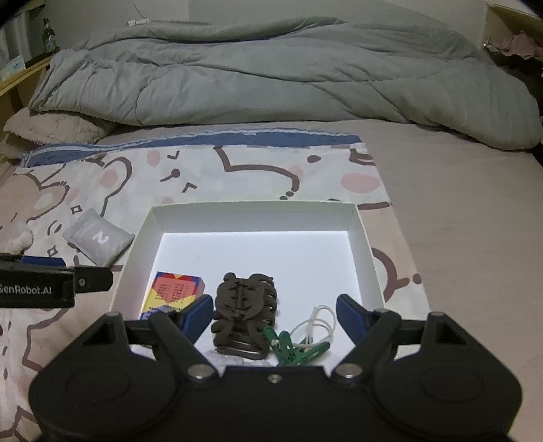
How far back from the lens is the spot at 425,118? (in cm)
Roughly 56.7 centimetres.
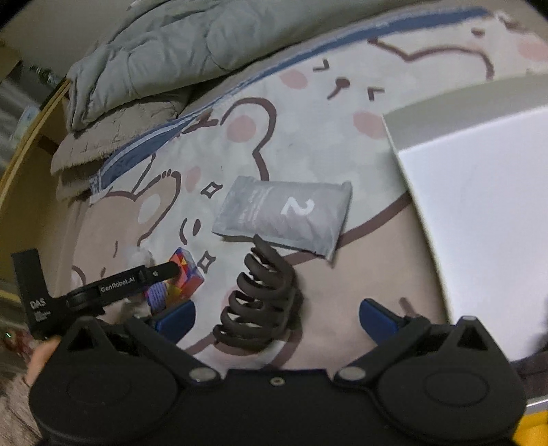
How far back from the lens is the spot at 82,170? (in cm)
Roughly 53.7 centimetres.
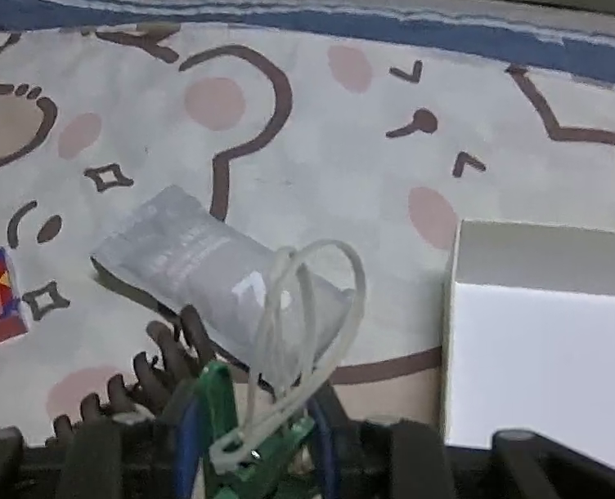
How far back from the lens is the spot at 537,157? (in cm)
Roughly 40.0 centimetres.
